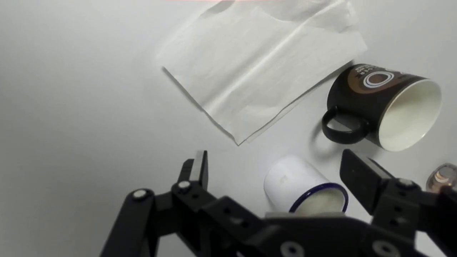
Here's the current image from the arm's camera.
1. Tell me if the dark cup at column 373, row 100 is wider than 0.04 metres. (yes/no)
yes
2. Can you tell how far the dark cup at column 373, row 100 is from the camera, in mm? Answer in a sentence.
The depth of the dark cup at column 373, row 100 is 279 millimetres.
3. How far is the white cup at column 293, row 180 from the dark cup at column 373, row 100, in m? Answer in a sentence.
The dark cup at column 373, row 100 lies at a distance from the white cup at column 293, row 180 of about 0.14 metres.
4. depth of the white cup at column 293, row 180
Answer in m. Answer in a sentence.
Measured from the camera, the white cup at column 293, row 180 is 0.33 metres away.
